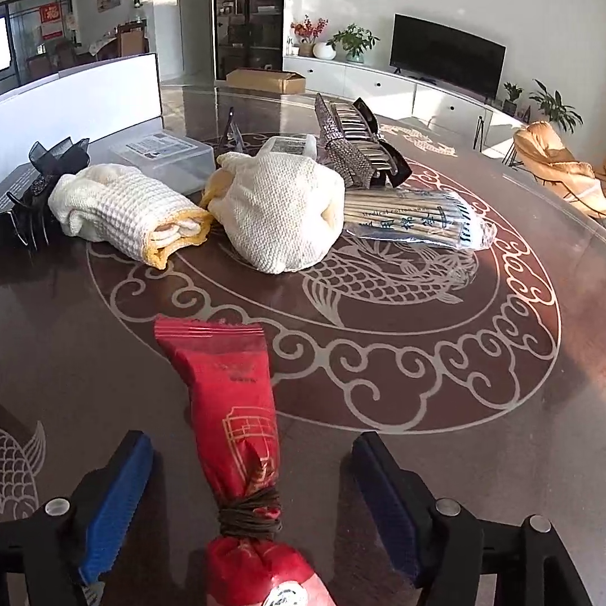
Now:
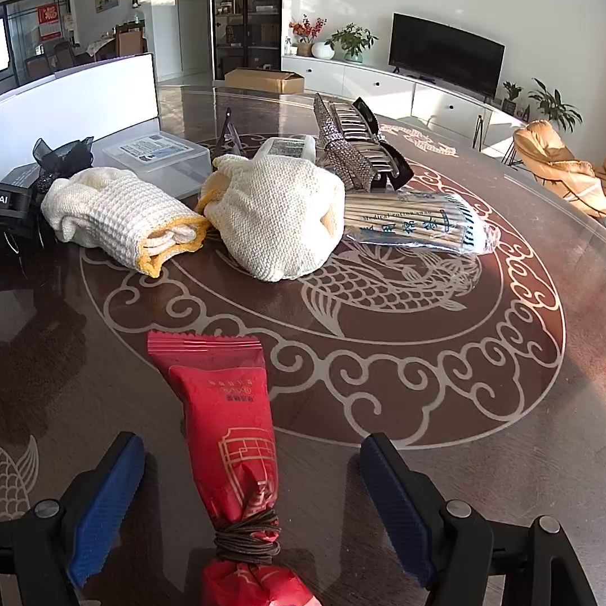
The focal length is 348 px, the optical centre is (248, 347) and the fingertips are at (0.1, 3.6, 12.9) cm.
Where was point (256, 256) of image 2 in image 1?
[259, 249]
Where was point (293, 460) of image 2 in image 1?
[294, 442]
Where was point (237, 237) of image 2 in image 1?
[240, 231]
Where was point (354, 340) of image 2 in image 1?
[354, 330]
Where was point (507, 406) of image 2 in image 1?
[503, 395]
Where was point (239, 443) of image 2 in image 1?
[242, 421]
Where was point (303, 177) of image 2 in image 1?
[304, 173]
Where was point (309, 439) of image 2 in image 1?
[309, 423]
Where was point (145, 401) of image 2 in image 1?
[151, 387]
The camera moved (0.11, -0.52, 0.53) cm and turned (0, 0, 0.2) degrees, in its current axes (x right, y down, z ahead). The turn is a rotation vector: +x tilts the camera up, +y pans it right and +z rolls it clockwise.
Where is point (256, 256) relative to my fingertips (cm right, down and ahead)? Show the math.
Match in image 1: (259, 249)
Lens distortion: small
Without the rotation = (259, 249) rotated by (0, 0, -0.2) degrees = (259, 249)
Parallax in y = 249 - 256 = -7 px, too small to triangulate
Depth ≈ 15.7 cm
Right of the camera = (x - centre x) × depth / focal length = (256 - 248) × 15.7 / 348 = 0.4 cm
Down from the camera = (y - centre y) × depth / focal length = (256 - 347) × 15.7 / 348 = -4.1 cm
Offset = (right, down, depth) - fingertips = (0.4, -4.1, 15.7) - (0.1, 3.6, 12.9) = (0.3, -7.7, 2.8) cm
Would closing now pinch that exact spot? no
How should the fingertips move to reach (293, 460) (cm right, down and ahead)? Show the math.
Match in image 1: (294, 442)
Lens distortion: too large to triangulate
Depth ≈ 12.0 cm
Right of the camera ≈ 1.6 cm
Down from the camera ≈ 4.1 cm
Offset = (right, down, depth) - fingertips = (1.6, 4.1, 12.0) - (0.1, 3.6, 12.9) = (1.5, 0.5, -0.9) cm
Would closing now pinch that exact spot? yes
